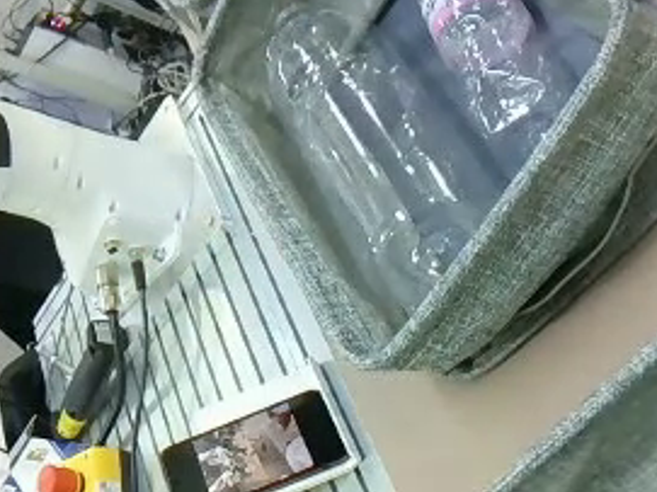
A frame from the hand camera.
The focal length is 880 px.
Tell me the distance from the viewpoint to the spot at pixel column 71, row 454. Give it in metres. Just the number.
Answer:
1.004
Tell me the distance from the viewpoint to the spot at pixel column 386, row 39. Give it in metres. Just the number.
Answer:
0.578
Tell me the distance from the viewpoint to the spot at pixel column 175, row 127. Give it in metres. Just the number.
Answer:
1.025
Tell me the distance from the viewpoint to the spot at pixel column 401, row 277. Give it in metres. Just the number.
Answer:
0.507
